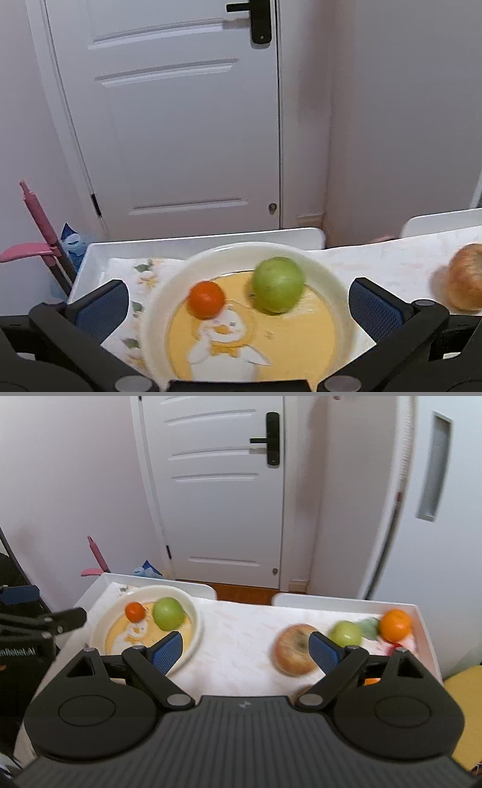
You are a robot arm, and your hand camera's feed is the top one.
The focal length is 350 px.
Tell me how far into the scene the cream bowl at (158, 300) sits, measured from the camera.
(A) 15.3 centimetres (B) 32.4 centimetres
B

Judging by depth only, is the spot at pixel (421, 101) nearer to the viewer than the spot at pixel (81, 364)?
(A) No (B) Yes
A

What's the depth of the spot at pixel (362, 168) in this frame?
(A) 193.1 centimetres (B) 50.7 centimetres (C) 98.9 centimetres (D) 26.0 centimetres
C

So how far is the spot at pixel (237, 227) from the cream bowl at (158, 300)?
(A) 118.2 centimetres (B) 49.2 centimetres (C) 76.2 centimetres (D) 183.3 centimetres
A

Is the spot at pixel (334, 227) located more distant from the camera compared to the spot at pixel (46, 31)?
(A) Yes (B) No
A

I want to know how far the spot at pixel (237, 227) is from the camera.
(A) 286.7 centimetres (B) 150.4 centimetres (C) 546.6 centimetres
B

Please tell me the depth of the spot at pixel (264, 59) as seen from the camera.
(A) 23.2 centimetres (B) 39.0 centimetres (C) 65.7 centimetres (D) 110.6 centimetres
D

Calculate the distance from the spot at pixel (46, 31) to the spot at pixel (421, 101).
(A) 237.3 centimetres (B) 112.2 centimetres
B

